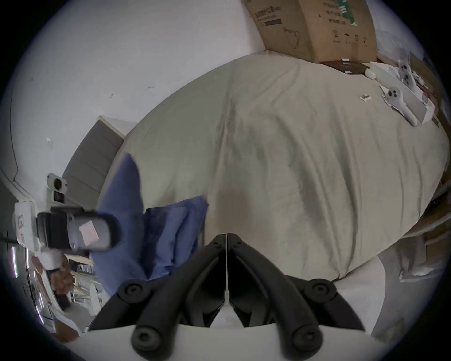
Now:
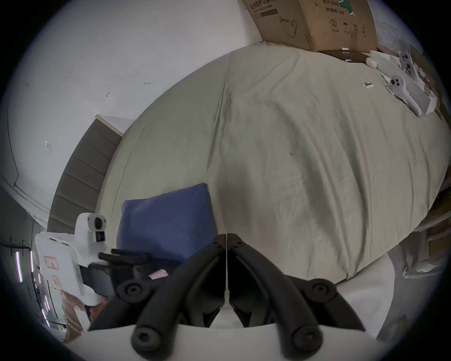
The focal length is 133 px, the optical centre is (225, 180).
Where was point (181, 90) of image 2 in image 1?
[185, 96]
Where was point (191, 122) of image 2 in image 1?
[195, 130]
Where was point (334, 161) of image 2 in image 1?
[328, 173]
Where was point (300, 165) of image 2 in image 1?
[297, 176]
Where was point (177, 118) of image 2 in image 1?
[181, 125]
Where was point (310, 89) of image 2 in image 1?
[310, 102]
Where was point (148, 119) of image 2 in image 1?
[151, 123]
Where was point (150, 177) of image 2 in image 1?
[154, 182]
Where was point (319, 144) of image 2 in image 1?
[315, 157]
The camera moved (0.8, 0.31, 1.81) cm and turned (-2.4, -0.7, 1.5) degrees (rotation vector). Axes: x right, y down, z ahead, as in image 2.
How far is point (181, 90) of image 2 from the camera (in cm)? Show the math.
Match in image 1: (185, 96)
Lens distortion: too large to triangulate
Estimated depth ≈ 59.1 cm
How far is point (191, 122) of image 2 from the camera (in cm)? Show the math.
Match in image 1: (195, 130)
Lens distortion: too large to triangulate
Estimated depth ≈ 34.0 cm
